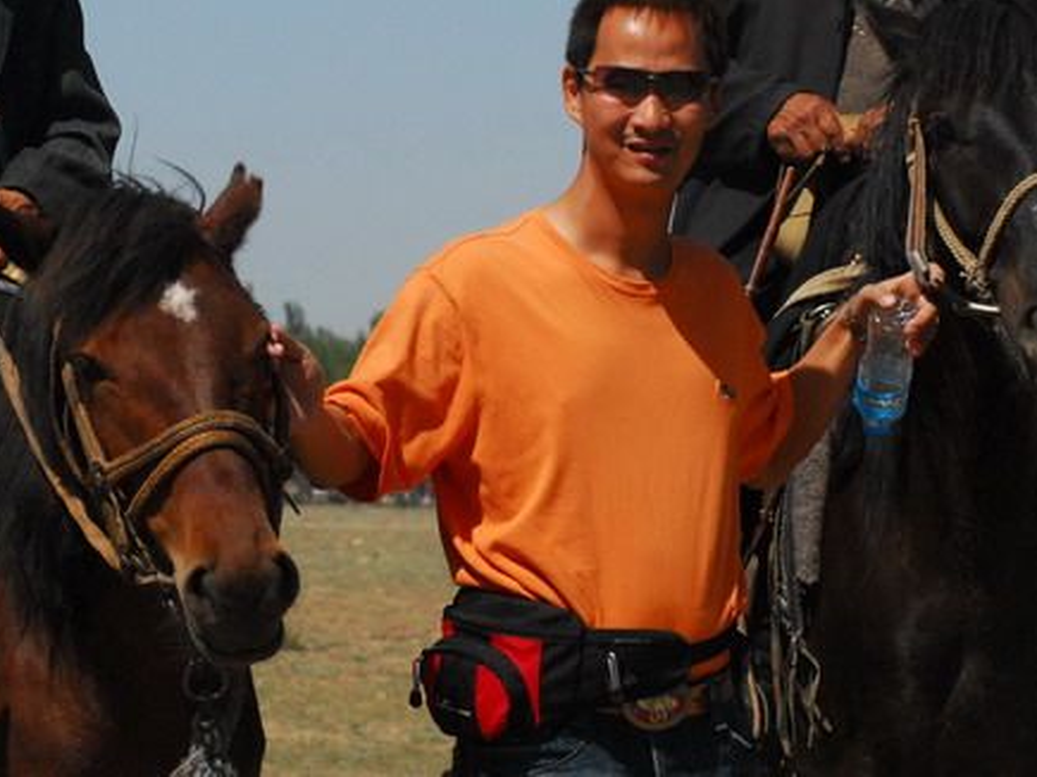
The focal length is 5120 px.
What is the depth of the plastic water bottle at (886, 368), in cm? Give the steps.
Opposite edges: (902, 301), (874, 435)
Real span ≈ 27.9 cm
Apparent span = √((902 - 874)² + (435 - 301)²) = 137 px
Depth = focal length × real span / apparent span = 5120 × 27.9 / 137 = 1042.7 cm
